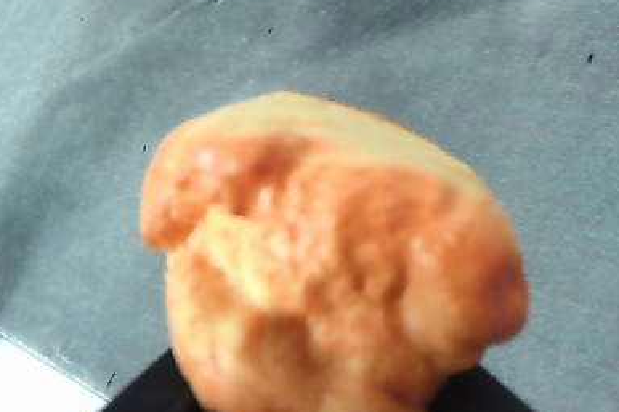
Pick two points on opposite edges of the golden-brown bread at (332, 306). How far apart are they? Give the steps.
Actual span ≈ 4.2 cm
Opposite edges: (173, 349), (520, 256)
Span in the image = √((520 − 173)² + (349 − 256)²) = 359 px
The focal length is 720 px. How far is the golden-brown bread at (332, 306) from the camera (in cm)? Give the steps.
Depth = focal length × actual span / span in the image = 720 × 4.2 / 359 = 8.4 cm
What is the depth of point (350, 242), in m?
0.08
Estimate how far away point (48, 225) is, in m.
0.54
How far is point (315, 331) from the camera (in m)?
0.08
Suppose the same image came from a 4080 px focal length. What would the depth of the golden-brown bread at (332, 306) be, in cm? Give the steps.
Depth = focal length × actual span / span in the image = 4080 × 4.2 / 359 = 47.7 cm
